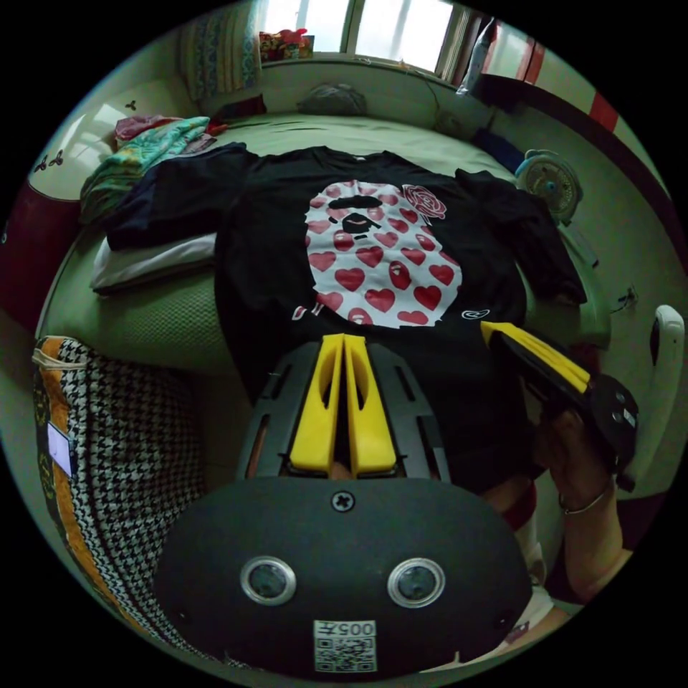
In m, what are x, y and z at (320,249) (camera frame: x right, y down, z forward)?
(-0.037, -0.143, 0.266)

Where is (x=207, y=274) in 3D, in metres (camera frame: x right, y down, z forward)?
(-0.197, -0.106, 0.234)

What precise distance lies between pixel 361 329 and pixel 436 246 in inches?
7.71

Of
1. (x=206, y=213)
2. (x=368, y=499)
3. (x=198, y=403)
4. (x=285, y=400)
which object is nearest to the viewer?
(x=368, y=499)

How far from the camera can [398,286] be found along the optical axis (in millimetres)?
255

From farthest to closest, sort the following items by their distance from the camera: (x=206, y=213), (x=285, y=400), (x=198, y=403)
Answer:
(x=198, y=403) > (x=206, y=213) > (x=285, y=400)

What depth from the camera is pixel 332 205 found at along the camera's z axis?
298 millimetres

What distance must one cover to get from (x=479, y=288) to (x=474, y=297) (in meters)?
0.021

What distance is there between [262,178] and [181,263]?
0.763 ft

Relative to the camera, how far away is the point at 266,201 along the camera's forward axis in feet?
0.903

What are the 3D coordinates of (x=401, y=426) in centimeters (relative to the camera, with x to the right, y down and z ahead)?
(2.1, 3.0, 7.3)

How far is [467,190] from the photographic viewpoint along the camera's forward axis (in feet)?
1.101

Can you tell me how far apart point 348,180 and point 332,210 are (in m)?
0.113

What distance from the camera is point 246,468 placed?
0.059 m

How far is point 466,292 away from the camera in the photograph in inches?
10.28

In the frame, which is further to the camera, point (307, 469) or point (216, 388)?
point (216, 388)

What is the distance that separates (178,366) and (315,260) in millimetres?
275

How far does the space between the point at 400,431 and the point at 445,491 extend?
0.028m

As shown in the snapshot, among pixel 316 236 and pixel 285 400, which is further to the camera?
pixel 316 236

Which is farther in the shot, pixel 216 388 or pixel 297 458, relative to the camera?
pixel 216 388

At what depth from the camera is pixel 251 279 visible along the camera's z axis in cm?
23.6

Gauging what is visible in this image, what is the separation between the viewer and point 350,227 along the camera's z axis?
11.08 inches

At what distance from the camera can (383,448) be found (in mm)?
66
